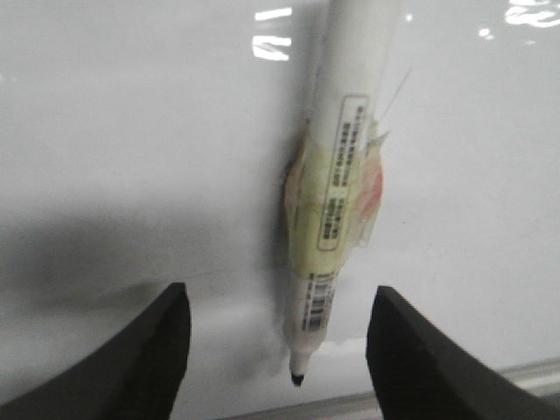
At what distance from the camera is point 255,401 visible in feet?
0.579

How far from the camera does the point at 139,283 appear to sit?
0.144 metres

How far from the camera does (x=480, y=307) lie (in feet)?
0.560

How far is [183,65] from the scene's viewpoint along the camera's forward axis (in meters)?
0.114

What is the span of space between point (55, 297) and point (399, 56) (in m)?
0.130

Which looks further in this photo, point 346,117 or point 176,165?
point 176,165

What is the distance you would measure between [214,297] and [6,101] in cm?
8.5

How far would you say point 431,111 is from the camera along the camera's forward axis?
130 mm

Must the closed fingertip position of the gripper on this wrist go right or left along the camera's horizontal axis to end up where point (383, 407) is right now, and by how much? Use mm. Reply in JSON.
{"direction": "right", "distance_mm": 24}

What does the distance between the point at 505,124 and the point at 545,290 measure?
3.06 inches

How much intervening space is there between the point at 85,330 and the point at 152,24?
10.4 centimetres

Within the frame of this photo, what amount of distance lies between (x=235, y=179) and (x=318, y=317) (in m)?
0.050

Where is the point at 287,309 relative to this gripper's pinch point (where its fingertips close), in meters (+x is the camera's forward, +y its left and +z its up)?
(0.024, -0.003, -0.005)

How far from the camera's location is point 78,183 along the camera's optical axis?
126mm

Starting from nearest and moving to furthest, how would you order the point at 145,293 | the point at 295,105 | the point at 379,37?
the point at 379,37 < the point at 295,105 < the point at 145,293

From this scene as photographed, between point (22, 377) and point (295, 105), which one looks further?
point (22, 377)

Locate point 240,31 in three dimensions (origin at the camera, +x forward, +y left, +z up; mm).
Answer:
(112, 10, 41)

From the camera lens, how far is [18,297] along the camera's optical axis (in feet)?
0.461

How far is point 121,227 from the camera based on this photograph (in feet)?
0.439

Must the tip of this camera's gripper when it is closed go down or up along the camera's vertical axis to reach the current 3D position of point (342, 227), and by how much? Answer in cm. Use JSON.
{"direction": "up", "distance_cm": 2.3}

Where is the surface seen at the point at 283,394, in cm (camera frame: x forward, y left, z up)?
(17.7, -0.1, -8.2)

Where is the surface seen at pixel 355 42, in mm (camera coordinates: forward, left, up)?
(99, -17, 34)

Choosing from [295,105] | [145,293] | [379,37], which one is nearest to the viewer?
[379,37]

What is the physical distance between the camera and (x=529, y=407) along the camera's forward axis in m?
0.065

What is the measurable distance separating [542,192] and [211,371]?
0.136 metres

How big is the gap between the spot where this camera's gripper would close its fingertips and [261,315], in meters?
0.042

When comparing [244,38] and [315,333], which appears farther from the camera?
[315,333]
